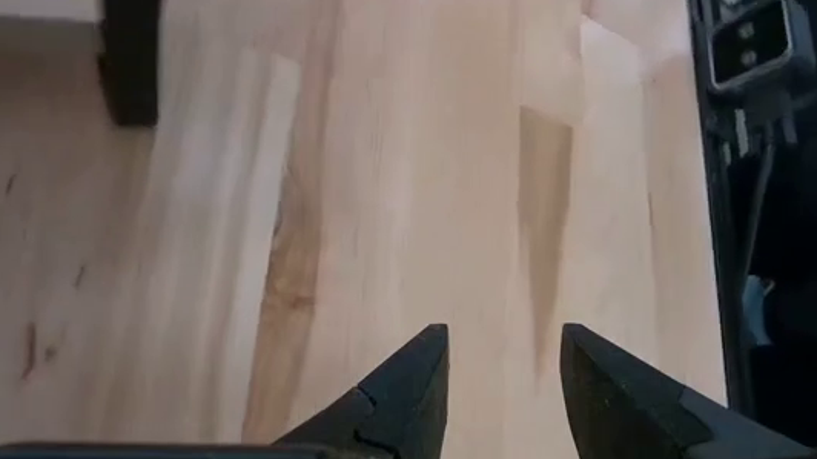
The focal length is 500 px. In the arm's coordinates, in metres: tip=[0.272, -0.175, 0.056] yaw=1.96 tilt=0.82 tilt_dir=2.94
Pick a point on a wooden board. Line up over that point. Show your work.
Wooden board: at (484, 200)
Going straight down, the gripper lands at: (392, 371)
Error right in the image ~ 0.036 m
Error up in the image ~ 0.069 m
Image right, in the arm's axes = (cos(yaw), sin(yaw)) = (cos(1.96), sin(1.96)) = (-0.379, 0.925)
Image up, in the arm's axes = (-sin(yaw), cos(yaw)) = (-0.925, -0.379)
Move = error right * image right + error up * image up = 0.036 * (-0.379, 0.925) + 0.069 * (-0.925, -0.379) = (-0.077, 0.007) m
New position = tip + move = (0.272, -0.175) + (-0.077, 0.007) = (0.195, -0.168) m
Length of the move = sqrt((-0.077)**2 + 0.007**2) = 0.077 m
Lined up to begin with (within 0.02 m)? 0.077 >= 0.02, so no
